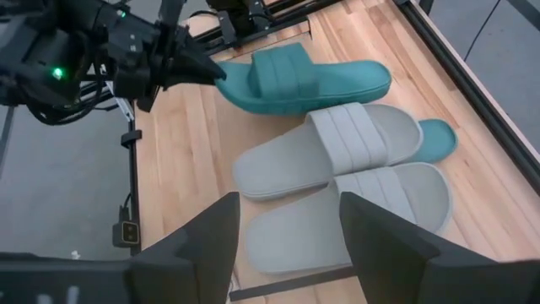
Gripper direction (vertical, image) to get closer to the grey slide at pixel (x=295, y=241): down.
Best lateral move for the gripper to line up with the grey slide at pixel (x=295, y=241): right.
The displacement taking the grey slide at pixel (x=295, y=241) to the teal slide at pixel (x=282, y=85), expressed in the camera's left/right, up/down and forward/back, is 1.5 centimeters to the left, 19.9 centimeters up and 2.5 centimeters forward.
